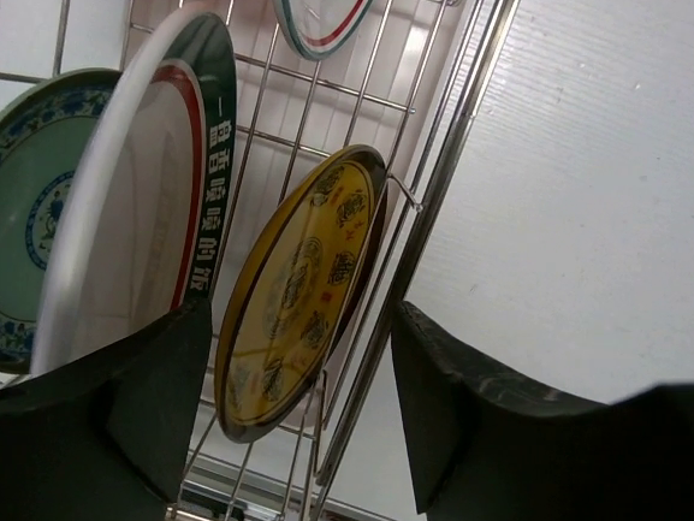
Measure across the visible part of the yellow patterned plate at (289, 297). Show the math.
Actual size ≈ 14.1 cm
Edge pixels: (226, 434), (369, 147)
Size in the image = √((369 - 226)² + (434 - 147)²) = 321 px
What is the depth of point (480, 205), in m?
0.301
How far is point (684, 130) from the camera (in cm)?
27.6
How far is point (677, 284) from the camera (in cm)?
30.0
